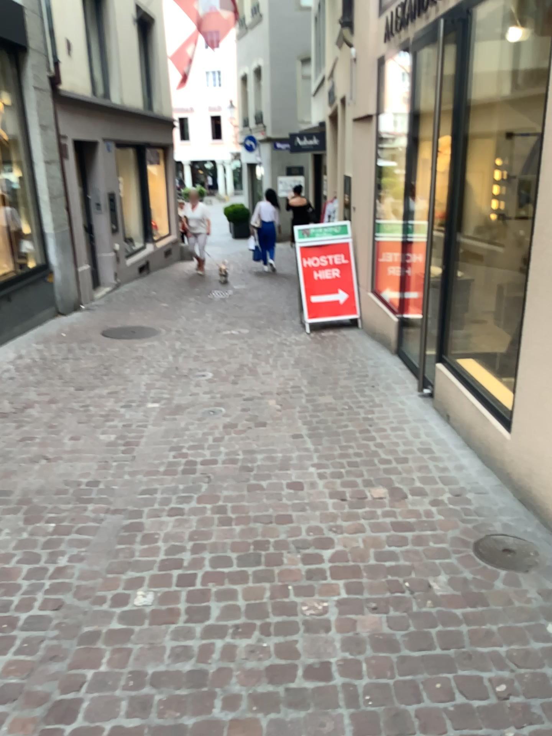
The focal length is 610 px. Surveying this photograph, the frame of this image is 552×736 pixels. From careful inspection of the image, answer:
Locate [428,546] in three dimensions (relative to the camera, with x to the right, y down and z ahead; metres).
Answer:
(0.67, 0.81, 2.64)

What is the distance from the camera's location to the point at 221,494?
126 inches

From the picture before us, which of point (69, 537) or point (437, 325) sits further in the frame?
point (437, 325)

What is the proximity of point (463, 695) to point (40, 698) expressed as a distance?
132 cm

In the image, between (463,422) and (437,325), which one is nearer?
(463,422)

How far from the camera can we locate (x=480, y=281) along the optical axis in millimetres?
3936

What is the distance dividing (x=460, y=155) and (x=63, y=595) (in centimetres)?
346

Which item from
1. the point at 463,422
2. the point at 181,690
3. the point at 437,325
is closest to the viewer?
the point at 181,690

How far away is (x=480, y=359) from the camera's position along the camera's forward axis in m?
3.75

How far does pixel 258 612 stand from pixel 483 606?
828 millimetres

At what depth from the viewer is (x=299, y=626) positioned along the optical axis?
2172mm

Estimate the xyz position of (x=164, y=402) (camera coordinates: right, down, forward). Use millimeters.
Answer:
(-845, 324, 4625)

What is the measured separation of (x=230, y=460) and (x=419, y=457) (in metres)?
1.11

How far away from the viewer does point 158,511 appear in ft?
9.96

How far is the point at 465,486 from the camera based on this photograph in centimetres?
317

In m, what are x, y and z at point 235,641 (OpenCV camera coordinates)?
(-0.14, 0.98, 2.12)

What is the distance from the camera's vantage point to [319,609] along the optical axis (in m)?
2.26

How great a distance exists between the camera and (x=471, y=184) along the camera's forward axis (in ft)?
13.0

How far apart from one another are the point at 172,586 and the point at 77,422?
211 centimetres

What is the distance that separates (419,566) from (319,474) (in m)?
0.96

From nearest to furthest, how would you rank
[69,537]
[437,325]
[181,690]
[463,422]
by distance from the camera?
[181,690], [69,537], [463,422], [437,325]

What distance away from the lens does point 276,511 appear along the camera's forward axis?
2992 millimetres
